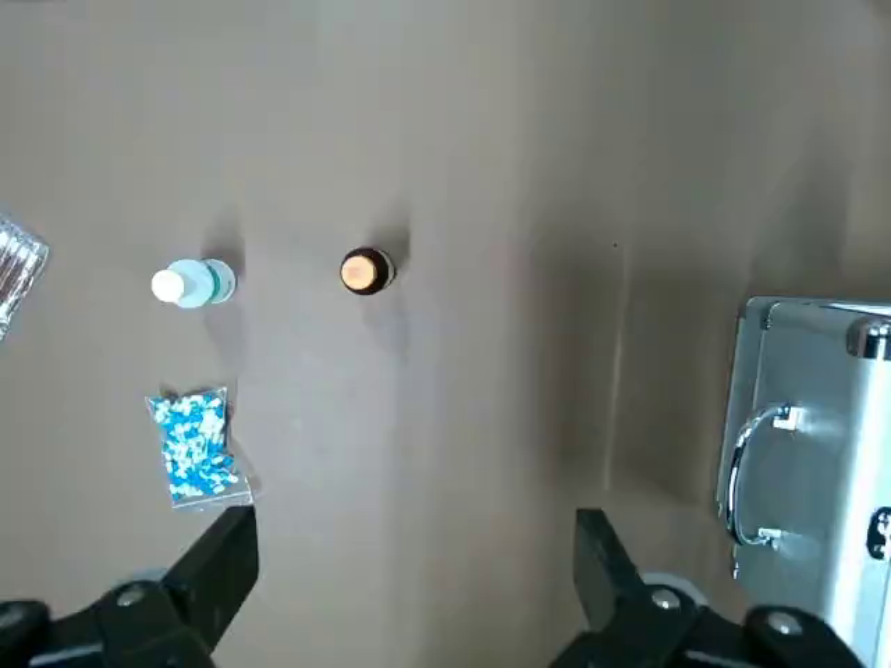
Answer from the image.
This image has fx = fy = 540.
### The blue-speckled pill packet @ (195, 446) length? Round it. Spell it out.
thirteen centimetres

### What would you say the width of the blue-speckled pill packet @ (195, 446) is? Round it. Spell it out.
eight centimetres

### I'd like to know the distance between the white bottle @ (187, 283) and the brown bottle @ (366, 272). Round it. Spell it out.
sixteen centimetres

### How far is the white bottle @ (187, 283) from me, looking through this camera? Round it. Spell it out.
forty-eight centimetres

